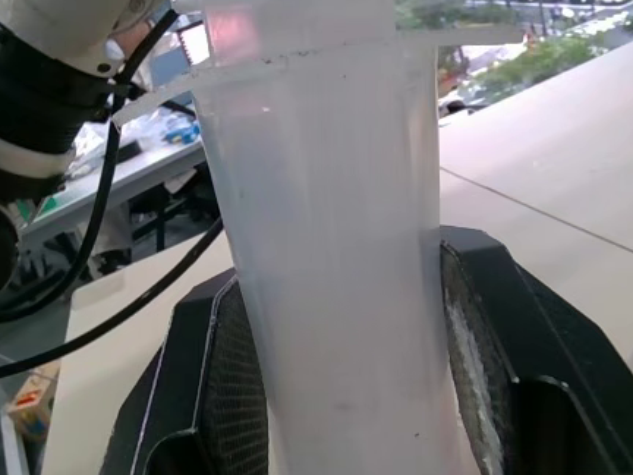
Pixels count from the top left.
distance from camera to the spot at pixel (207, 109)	3.0 inches
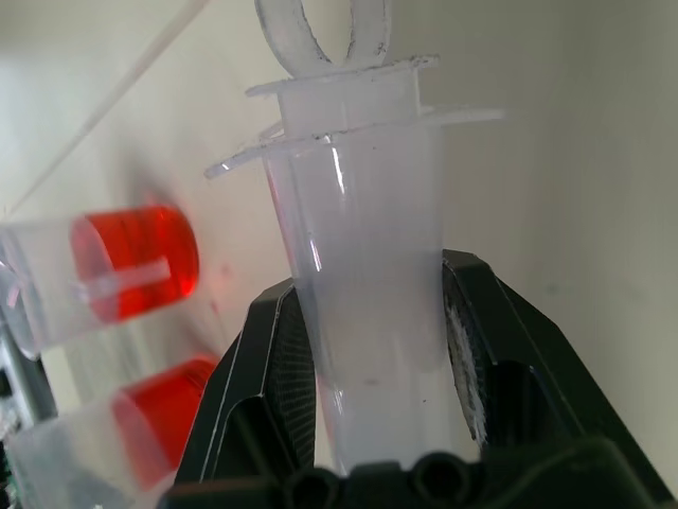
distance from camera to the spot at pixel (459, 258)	3.3 inches
